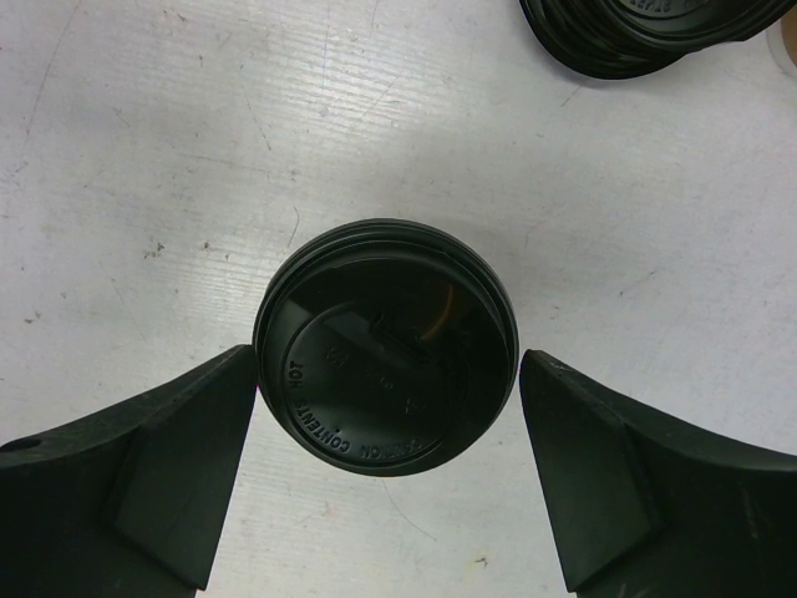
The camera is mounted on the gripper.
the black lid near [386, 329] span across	8.0cm.
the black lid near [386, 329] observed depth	14.2cm.
